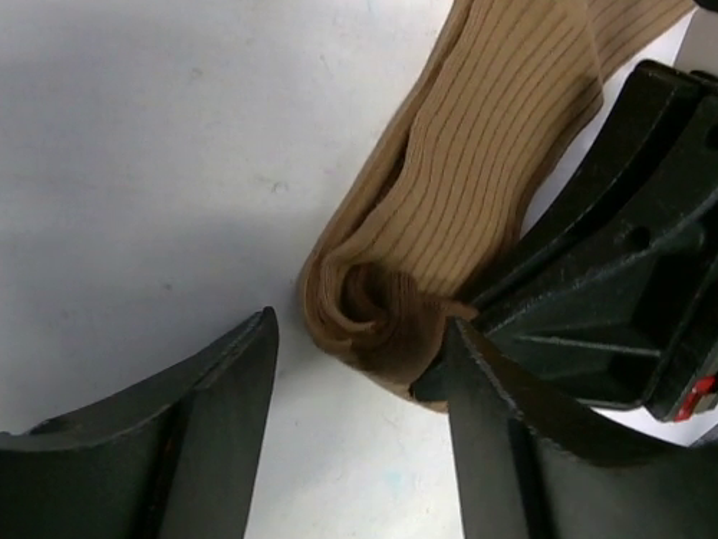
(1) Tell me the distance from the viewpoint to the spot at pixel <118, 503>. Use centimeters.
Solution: The camera is 6.5 centimeters from the spot at pixel <118, 503>.
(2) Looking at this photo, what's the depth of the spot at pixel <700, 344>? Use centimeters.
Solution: Approximately 16.5 centimeters.
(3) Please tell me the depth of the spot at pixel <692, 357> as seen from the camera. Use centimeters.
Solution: 16.8 centimeters.
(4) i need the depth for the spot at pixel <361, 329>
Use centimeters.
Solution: The camera is 16.5 centimeters from the spot at pixel <361, 329>.
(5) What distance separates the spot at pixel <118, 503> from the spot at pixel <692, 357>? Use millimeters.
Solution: Straight line: 165 millimeters.
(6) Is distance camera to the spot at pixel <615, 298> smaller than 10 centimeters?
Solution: No.
